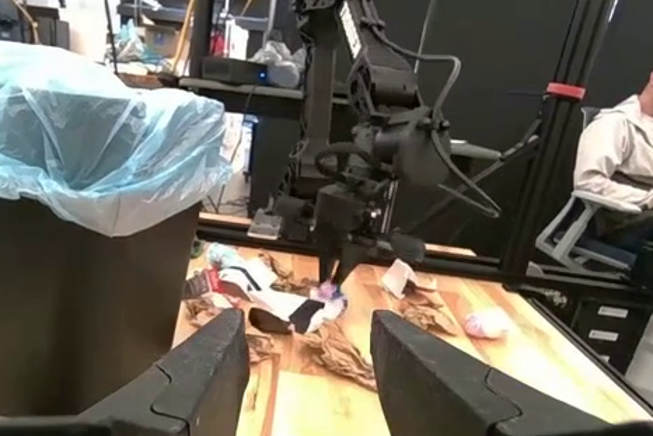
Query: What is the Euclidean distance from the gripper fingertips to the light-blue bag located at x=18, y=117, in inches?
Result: about 7.9in
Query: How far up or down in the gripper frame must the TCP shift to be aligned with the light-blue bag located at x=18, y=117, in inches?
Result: up by 1.7in
